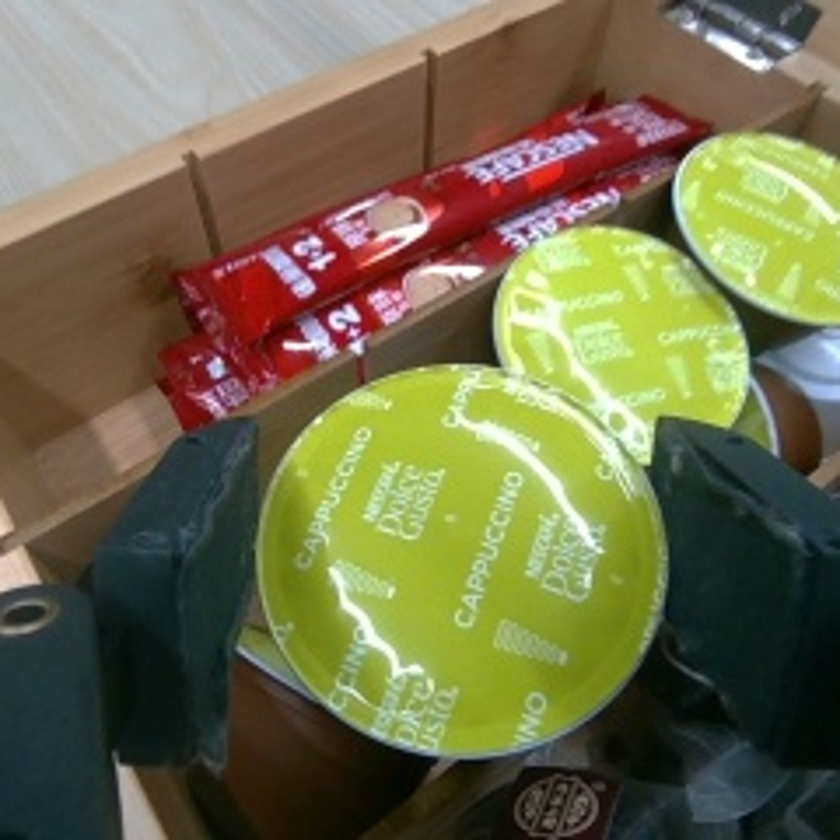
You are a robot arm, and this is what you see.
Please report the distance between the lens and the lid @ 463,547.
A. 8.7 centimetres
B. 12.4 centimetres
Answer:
A
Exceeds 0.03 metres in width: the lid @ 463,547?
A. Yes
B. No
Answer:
A
